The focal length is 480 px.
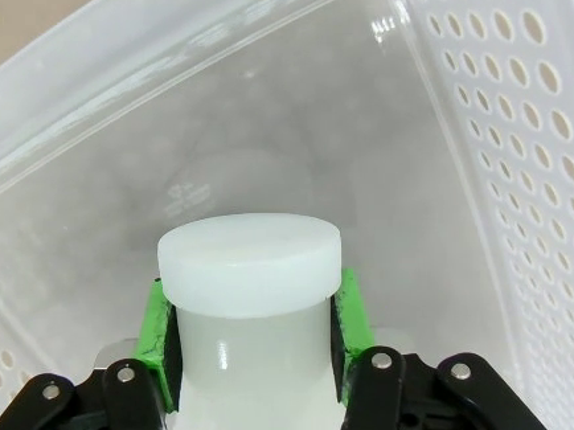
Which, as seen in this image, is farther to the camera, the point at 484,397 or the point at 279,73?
the point at 279,73

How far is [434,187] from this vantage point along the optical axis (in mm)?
172

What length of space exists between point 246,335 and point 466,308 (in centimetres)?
11.7

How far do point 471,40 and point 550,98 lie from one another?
3.1 cm

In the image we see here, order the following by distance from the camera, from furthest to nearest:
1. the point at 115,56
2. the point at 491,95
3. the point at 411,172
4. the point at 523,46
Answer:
the point at 411,172, the point at 491,95, the point at 523,46, the point at 115,56

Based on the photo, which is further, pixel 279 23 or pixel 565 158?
pixel 279 23

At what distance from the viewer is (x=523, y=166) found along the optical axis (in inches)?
5.20

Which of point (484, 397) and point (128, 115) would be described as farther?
point (128, 115)

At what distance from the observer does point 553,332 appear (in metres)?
0.169

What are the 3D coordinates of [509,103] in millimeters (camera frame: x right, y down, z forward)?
(62, -30, 120)

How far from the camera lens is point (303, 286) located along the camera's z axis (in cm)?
11.9

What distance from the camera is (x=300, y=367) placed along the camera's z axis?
125mm

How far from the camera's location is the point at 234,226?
141 millimetres

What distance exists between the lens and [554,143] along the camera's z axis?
109mm

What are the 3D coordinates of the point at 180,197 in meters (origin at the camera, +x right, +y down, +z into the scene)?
(-0.036, -0.006, 0.161)

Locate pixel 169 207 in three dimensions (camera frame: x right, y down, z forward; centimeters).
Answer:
(-4.0, -0.3, 16.2)

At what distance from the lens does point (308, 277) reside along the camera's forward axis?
0.392ft

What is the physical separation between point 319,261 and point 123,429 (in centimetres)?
6.3

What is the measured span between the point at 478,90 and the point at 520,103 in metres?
0.022

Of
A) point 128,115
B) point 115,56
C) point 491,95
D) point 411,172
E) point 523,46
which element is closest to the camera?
point 115,56

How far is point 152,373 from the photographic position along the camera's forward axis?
0.344 feet

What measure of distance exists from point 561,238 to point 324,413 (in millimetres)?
88
